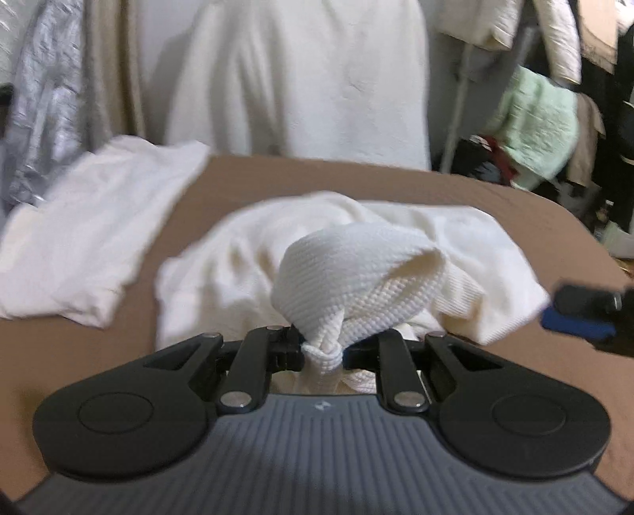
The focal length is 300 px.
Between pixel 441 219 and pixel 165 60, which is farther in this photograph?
pixel 165 60

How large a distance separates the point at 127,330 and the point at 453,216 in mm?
470

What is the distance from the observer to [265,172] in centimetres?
59.6

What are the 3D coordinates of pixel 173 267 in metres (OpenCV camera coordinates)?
(-0.177, 0.018, 0.328)

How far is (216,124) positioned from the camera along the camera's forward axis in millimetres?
802

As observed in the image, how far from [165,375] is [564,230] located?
0.758 m

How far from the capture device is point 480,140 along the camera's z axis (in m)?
0.968

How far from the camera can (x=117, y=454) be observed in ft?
0.125

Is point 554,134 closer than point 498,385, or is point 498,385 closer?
point 498,385

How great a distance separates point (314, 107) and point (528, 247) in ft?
2.044

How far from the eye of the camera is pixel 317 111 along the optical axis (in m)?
0.745

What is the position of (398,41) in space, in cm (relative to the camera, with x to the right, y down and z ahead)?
(23.1, -61.9, 68.5)

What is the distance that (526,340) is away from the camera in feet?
0.925

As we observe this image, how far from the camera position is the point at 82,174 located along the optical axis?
473mm

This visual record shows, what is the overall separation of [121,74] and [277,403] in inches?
48.77

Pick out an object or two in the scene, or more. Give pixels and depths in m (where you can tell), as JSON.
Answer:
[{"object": "crumpled white knit garment", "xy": [357, 254]}, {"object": "brown table", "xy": [515, 206], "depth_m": 0.576}]

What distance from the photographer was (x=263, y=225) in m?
0.402

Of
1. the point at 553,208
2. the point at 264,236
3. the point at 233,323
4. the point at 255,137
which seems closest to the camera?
the point at 233,323
